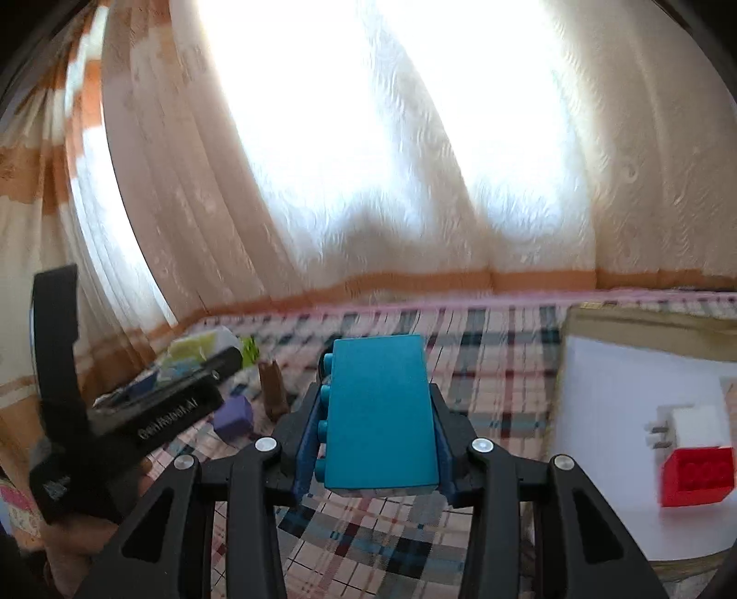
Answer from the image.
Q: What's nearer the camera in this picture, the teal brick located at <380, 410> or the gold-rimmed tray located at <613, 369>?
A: The teal brick
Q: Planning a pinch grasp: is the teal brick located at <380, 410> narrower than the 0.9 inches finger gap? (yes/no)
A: No
